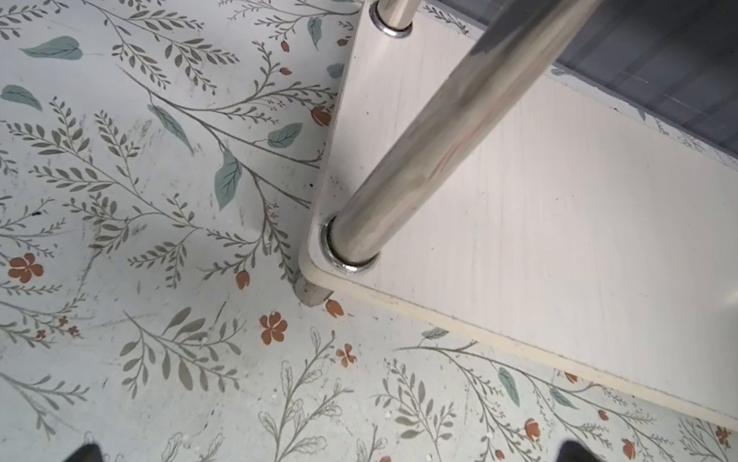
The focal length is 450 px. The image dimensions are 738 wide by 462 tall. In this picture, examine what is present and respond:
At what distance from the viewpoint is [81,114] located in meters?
0.252

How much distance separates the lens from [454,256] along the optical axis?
0.241m

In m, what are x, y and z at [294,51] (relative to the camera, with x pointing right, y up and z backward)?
(-0.058, 0.129, -0.339)

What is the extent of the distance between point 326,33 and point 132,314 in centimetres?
25.1

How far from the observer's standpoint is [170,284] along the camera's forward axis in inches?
9.35

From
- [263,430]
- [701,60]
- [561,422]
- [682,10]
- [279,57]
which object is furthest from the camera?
[701,60]

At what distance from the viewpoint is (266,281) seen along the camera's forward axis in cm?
26.1

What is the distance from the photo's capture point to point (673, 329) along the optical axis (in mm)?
288

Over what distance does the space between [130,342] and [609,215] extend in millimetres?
294

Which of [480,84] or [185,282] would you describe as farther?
[185,282]

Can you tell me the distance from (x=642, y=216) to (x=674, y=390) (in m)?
0.106

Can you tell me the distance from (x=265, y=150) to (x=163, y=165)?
0.066 m

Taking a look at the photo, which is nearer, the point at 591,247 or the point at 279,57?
the point at 591,247

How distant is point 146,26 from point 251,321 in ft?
0.668

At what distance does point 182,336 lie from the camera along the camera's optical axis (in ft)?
0.756

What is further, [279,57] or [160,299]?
[279,57]

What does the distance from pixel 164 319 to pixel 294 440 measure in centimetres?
9.0

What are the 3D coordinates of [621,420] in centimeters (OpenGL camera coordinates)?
(17.0, -12.0, -33.0)

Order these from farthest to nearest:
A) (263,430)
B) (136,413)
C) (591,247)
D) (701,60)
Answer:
(701,60) > (591,247) > (263,430) > (136,413)

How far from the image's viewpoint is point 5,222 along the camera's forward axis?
0.703ft

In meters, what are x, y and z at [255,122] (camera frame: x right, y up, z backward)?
(-0.078, 0.070, -0.300)

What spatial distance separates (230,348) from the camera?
0.239 metres

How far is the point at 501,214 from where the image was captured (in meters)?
0.268
